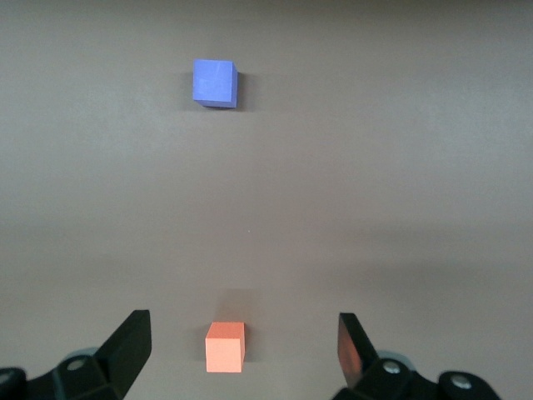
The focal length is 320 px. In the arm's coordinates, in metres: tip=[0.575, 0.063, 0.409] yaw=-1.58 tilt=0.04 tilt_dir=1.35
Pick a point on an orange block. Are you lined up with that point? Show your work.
Orange block: pixel (225, 339)
Spot straight below the gripper: (268, 210)
Offset right in the image ≈ -0.076 m
Offset up in the image ≈ -0.214 m
Image right, in the arm's axes = (cos(yaw), sin(yaw)) = (cos(-1.58), sin(-1.58)) = (-0.009, -1.000)
Image up, in the arm's axes = (-sin(yaw), cos(yaw)) = (1.000, -0.009)
Move = offset right * image right + offset up * image up = -0.076 * (-0.009, -1.000) + (-0.214) * (1.000, -0.009) = (-0.213, 0.078) m
New position = tip + move = (0.575, 0.063) + (-0.213, 0.078) = (0.362, 0.141) m
Distance to move = sqrt((-0.213)^2 + 0.078^2) = 0.227 m
Lined up (within 0.02 m)? 0.227 >= 0.02, so no
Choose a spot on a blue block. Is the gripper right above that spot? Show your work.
Blue block: pixel (213, 75)
Spot straight below the gripper: (268, 210)
Offset right in the image ≈ -0.079 m
Offset up in the image ≈ 0.215 m
Image right, in the arm's axes = (cos(yaw), sin(yaw)) = (cos(-1.58), sin(-1.58)) = (-0.009, -1.000)
Image up, in the arm's axes = (-sin(yaw), cos(yaw)) = (1.000, -0.009)
Move = offset right * image right + offset up * image up = -0.079 * (-0.009, -1.000) + 0.215 * (1.000, -0.009) = (0.216, 0.077) m
New position = tip + move = (0.575, 0.063) + (0.216, 0.077) = (0.791, 0.140) m
Distance to move = sqrt(0.216^2 + 0.077^2) = 0.229 m
Lined up (within 0.02 m)? 0.229 >= 0.02, so no
